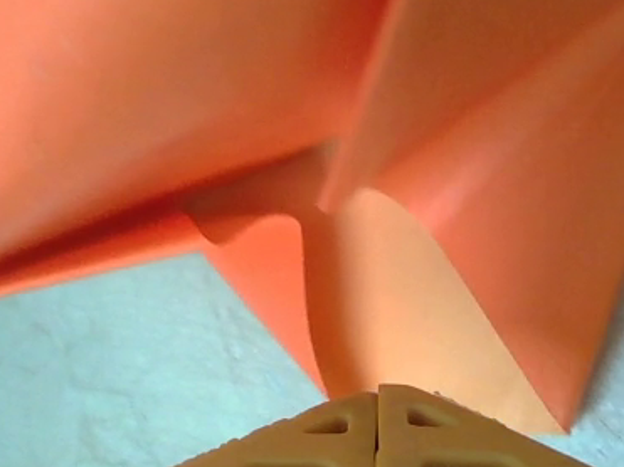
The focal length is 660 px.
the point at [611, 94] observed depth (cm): 9
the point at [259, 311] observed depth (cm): 16
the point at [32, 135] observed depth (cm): 9
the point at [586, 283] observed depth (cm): 10
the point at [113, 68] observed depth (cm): 7
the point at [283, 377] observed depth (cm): 17
